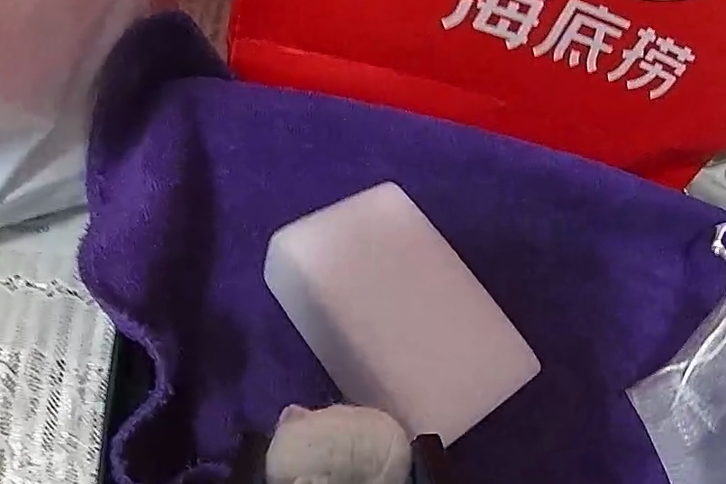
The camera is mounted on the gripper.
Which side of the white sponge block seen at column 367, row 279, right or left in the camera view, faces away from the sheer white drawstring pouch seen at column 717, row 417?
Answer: Left.
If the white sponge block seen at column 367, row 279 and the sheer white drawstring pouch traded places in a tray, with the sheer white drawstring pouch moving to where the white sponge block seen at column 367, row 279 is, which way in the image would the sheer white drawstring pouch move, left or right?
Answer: Left.
